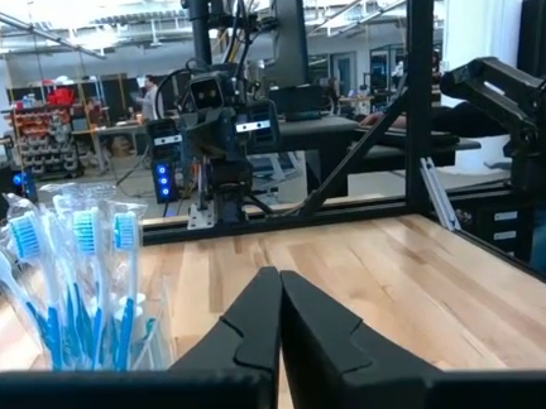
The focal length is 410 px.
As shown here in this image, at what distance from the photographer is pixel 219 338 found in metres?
0.067

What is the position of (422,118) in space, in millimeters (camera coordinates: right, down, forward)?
(270, -157, 769)

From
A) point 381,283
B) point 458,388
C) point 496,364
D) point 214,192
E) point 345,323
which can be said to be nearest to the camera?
point 458,388

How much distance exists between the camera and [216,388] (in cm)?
3.5

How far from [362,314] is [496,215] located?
502 mm

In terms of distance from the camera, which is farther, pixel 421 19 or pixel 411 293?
pixel 421 19

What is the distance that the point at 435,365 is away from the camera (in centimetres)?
37.7

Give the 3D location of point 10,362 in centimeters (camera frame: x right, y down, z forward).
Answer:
(-28.1, 17.0, 41.1)

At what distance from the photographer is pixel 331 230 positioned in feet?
2.400

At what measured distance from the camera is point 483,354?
388mm

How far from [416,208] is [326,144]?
14.36 inches

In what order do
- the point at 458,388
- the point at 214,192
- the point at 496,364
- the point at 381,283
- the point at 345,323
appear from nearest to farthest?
the point at 458,388
the point at 345,323
the point at 496,364
the point at 381,283
the point at 214,192

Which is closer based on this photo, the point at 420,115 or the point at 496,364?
the point at 496,364

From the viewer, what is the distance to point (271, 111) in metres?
0.551

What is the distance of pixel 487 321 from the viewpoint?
440mm

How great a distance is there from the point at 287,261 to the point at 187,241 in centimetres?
21.3

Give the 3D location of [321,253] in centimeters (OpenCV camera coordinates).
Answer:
(7.4, 7.6, 64.1)

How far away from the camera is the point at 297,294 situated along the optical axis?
0.090m

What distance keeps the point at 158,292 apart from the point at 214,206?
249 mm

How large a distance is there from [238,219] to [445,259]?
352mm

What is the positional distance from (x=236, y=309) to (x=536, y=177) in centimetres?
89.9

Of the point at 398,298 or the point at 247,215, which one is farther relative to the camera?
the point at 247,215

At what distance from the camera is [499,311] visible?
1.502ft
